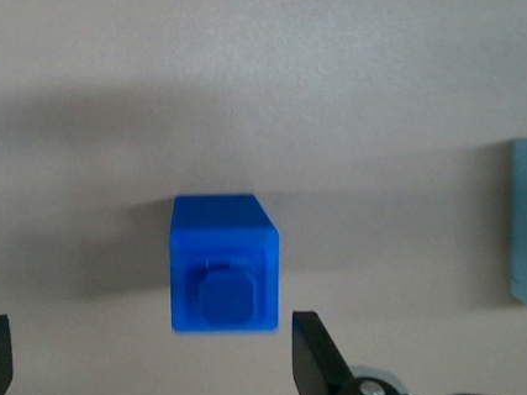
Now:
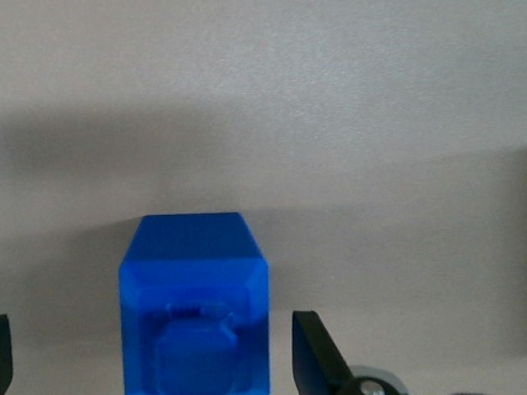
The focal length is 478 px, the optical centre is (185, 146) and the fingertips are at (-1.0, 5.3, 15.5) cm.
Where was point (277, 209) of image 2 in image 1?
[284, 192]
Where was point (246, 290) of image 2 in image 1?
[263, 252]
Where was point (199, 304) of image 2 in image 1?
[229, 260]
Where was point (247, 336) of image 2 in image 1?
[264, 282]
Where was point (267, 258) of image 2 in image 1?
[278, 230]
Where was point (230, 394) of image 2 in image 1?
[251, 321]
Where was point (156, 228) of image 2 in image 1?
[189, 205]
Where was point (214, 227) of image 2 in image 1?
[235, 205]
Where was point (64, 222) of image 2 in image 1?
[112, 199]
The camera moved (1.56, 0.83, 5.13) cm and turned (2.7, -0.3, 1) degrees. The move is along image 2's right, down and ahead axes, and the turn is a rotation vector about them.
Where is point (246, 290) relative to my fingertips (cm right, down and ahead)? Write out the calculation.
Match in image 1: (263, 252)
Lens distortion: small
Corrected for the turn = (263, 252) rotated by (-2.7, 0.3, -1) degrees = (269, 275)
Shift in x = 269 − 246 = 23 px
Pixels from centre = 269 − 185 = 84 px
Depth = (focal length × move right − pixels from centre × move ahead) ÷ shift = (478 × 1.56 − 84 × 5.13) ÷ 23 = (745.68 − 430.92) ÷ 23 = 314.76 ÷ 23 = 13.7 cm
Right of the camera = (x − centre x) × depth ÷ focal length = (246 − 185) × 13.7 ÷ 478 = 1.7 cm
Down from the camera = (y − centre y) × depth ÷ focal length = (290 − 146) × 13.7 ÷ 478 = 4.1 cm
From the fingertips = (right, down, depth) − fingertips = (1.7, 4.1, 13.7) − (-1.0, 5.3, 15.5) = (2.7, -1.2, -1.8) cm
Between the fingers? maybe
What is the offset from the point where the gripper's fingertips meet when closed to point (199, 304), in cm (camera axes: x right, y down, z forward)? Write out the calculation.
Match in image 1: (229, 260)
Lens distortion: small
Corrected for the turn = (229, 260) rotated by (-2.7, 0.3, -1) degrees = (234, 283)
Shift in x = 234 − 199 = 35 px
Pixels from centre = 234 − 185 = 49 px
Depth = (focal length × move right − pixels from centre × move ahead) ÷ shift = (478 × 1.56 − 49 × 5.13) ÷ 35 = (745.68 − 251.37) ÷ 35 = 494.31 ÷ 35 = 14.1 cm
Right of the camera = (x − centre x) × depth ÷ focal length = (199 − 185) × 14.1 ÷ 478 = 0.4 cm
Down from the camera = (y − centre y) × depth ÷ focal length = (304 − 146) × 14.1 ÷ 478 = 4.7 cm
From the fingertips = (right, down, depth) − fingertips = (0.4, 4.7, 14.1) − (-1.0, 5.3, 15.5) = (1.4, -0.6, -1.4) cm
Between the fingers? yes
